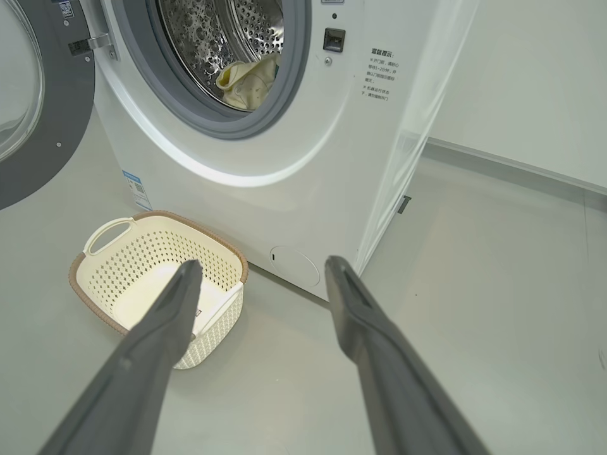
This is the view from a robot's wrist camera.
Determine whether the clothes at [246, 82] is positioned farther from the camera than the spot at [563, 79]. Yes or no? No
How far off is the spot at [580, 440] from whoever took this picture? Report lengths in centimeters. Roughly 51.5 centimeters
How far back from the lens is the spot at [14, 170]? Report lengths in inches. Roughly 17.1 inches
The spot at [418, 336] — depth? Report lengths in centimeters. Roughly 61.4 centimeters
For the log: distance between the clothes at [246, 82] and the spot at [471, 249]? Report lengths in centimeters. Roughly 63.1 centimeters
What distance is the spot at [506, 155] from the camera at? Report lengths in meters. Roughly 0.949 meters
